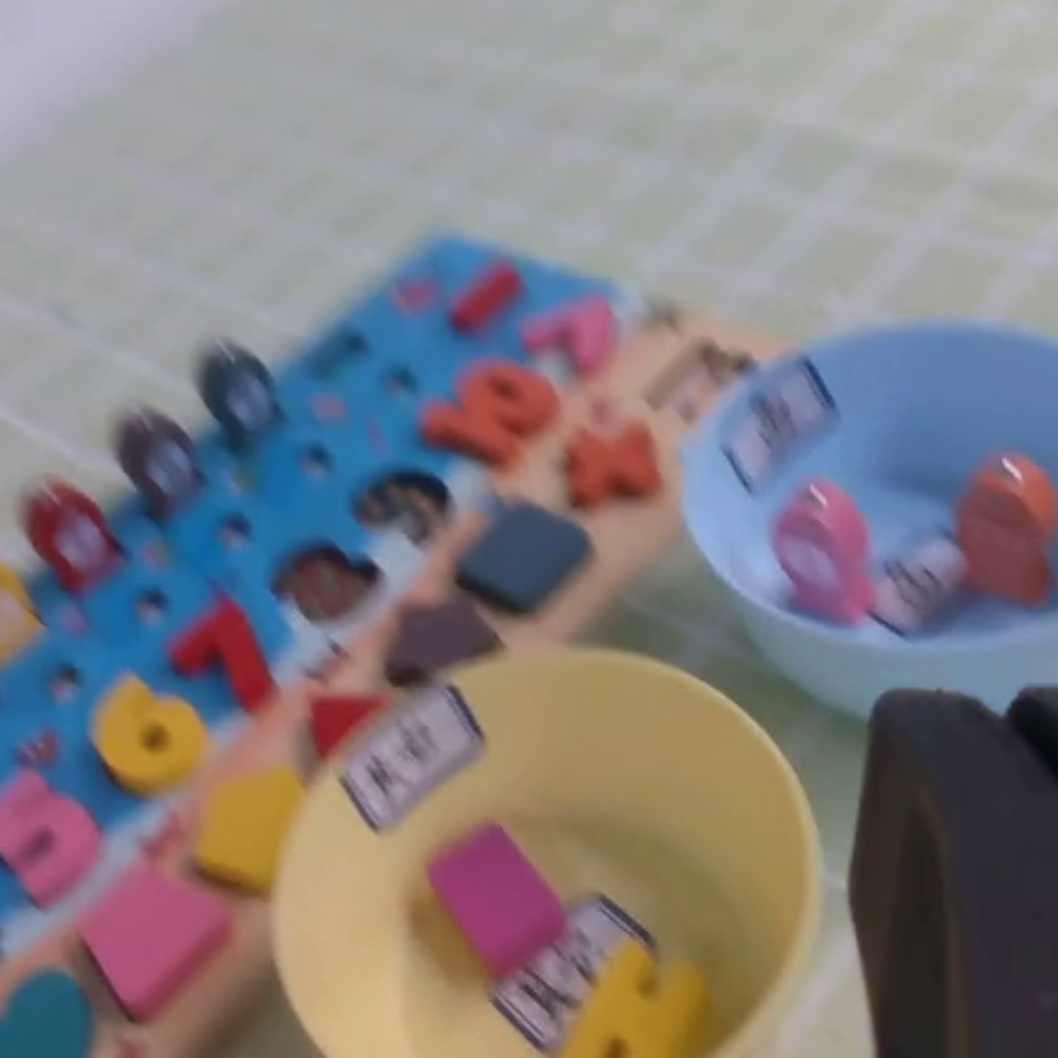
At its longest, the label card located at column 430, row 739 measures roughly 3.7 centimetres.
From the viewpoint of this photo, the label card located at column 430, row 739 is 38.1 centimetres away.
A grasp on the label card located at column 430, row 739 requires a jaw opening of about 2.1 centimetres.
